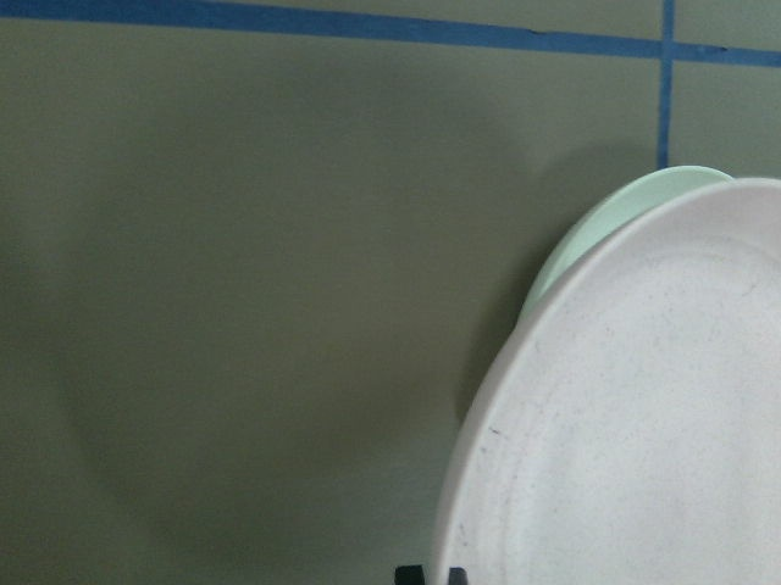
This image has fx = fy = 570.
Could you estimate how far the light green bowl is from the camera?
28.3cm.

